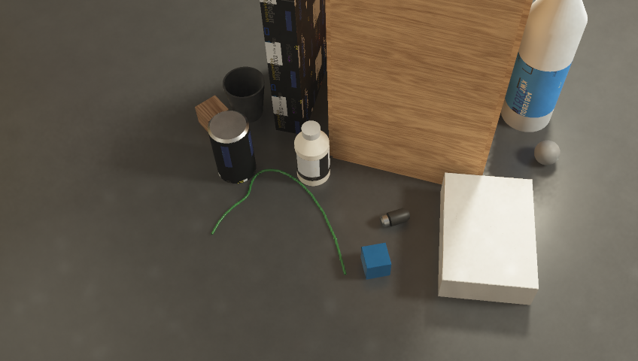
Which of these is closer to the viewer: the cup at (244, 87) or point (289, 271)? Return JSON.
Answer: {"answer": "point (289, 271)"}
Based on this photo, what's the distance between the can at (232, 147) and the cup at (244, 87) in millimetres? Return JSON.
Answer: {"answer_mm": 199}
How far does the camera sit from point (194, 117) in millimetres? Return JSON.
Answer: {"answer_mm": 1292}
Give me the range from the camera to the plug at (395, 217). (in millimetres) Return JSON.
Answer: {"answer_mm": 1136}
